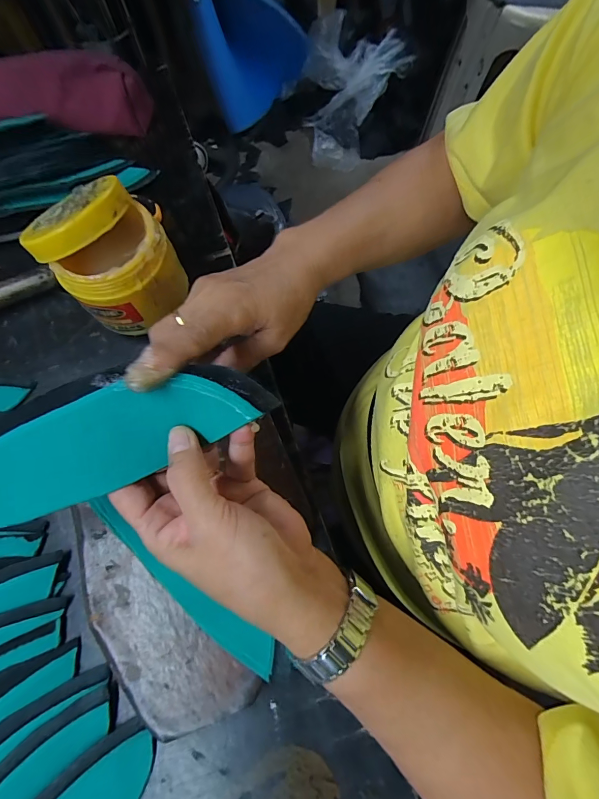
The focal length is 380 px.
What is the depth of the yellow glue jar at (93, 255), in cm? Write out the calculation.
Opposite edges: (60, 201), (172, 312)
Actual size ≈ 13.5 cm
Apparent size = √((172 - 60)² + (312 - 201)²) = 158 px
Distance from the camera = focal length × actual size / apparent size = 380 × 13.5 / 158 = 32.5 cm
